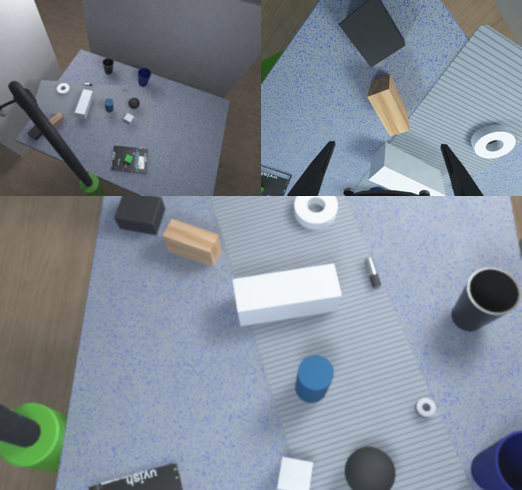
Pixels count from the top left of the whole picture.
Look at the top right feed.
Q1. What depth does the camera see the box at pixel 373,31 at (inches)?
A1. roughly 8.2in

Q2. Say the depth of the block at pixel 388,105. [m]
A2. roughly 0.248m

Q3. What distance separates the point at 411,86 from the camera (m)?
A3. roughly 0.286m

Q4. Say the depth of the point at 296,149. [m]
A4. roughly 0.376m

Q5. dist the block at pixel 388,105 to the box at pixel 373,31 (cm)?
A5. roughly 10.1cm

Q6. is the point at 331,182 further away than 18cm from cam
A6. yes

